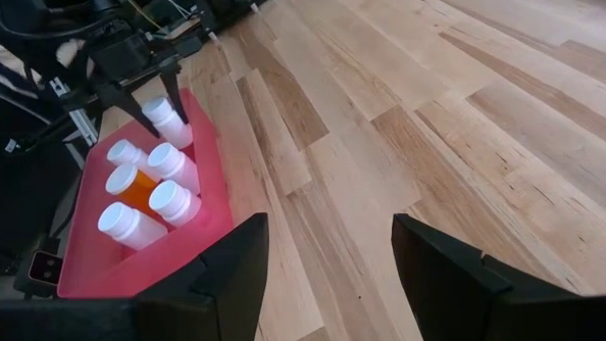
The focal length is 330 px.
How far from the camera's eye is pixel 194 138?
0.399 m

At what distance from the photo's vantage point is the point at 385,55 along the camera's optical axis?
1.419 feet

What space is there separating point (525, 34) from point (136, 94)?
0.712m

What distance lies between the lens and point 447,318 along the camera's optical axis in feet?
0.242

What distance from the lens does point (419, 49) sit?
41.1 centimetres

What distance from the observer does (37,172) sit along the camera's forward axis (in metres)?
2.212

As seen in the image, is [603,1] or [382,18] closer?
[603,1]

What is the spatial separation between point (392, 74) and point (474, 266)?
37.3cm

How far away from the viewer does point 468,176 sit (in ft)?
0.958

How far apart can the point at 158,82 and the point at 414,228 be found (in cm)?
73.1

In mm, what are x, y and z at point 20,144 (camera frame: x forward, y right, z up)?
(761, -657, 60)

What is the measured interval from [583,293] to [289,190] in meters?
0.260

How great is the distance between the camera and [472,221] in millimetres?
269

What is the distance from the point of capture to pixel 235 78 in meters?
0.572

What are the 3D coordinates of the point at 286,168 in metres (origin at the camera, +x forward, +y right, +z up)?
(0.395, -0.020, 0.002)

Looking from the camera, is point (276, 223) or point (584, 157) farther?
point (276, 223)

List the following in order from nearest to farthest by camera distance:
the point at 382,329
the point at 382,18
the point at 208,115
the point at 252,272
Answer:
1. the point at 252,272
2. the point at 382,329
3. the point at 382,18
4. the point at 208,115

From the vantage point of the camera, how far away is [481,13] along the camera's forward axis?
399 mm

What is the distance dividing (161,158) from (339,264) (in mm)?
239

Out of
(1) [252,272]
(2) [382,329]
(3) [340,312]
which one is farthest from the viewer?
(3) [340,312]

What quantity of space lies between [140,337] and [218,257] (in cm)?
3.7

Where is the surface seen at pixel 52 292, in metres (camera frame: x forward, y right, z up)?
(0.421, -0.322, -0.157)

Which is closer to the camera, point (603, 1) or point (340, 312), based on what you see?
point (340, 312)
